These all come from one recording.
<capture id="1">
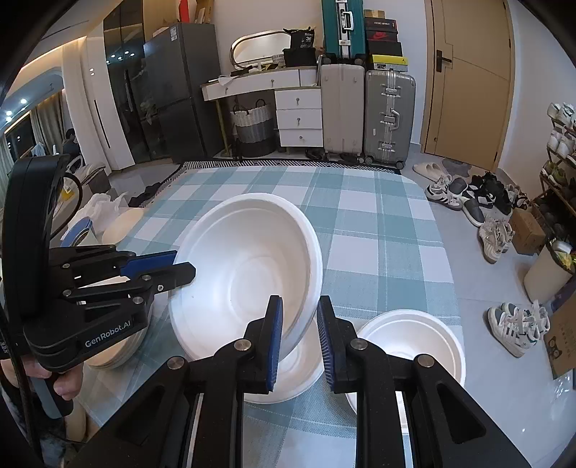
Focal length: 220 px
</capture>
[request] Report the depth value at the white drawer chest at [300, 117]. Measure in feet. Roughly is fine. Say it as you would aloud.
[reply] five feet
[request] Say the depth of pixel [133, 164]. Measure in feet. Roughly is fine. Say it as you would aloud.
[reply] eight feet
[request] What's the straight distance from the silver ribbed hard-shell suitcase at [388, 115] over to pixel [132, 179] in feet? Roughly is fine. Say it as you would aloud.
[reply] ten feet
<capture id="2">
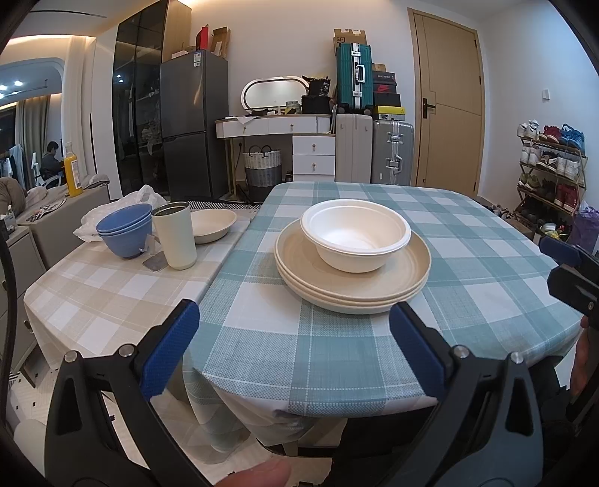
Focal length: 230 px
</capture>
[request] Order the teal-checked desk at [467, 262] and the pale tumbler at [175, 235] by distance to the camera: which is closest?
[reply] the teal-checked desk
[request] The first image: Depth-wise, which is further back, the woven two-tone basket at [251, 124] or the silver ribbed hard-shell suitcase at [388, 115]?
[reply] the woven two-tone basket
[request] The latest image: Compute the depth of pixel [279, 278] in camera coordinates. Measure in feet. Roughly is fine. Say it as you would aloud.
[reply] one foot
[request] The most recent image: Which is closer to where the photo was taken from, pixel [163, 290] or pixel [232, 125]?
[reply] pixel [163, 290]
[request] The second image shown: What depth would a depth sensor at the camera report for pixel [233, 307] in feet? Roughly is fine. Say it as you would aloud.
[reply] one foot
